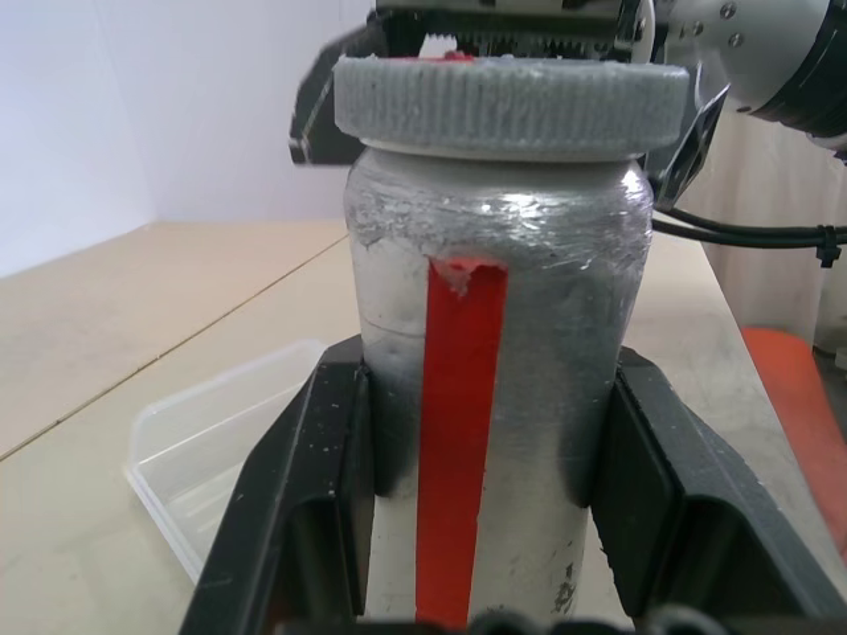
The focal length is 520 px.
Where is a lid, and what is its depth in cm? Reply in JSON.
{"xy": [510, 103], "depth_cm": 5.8}
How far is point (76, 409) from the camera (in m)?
0.33
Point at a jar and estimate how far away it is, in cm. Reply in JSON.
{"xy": [492, 384], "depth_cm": 6.7}
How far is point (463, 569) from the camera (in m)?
0.08
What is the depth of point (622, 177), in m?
0.07
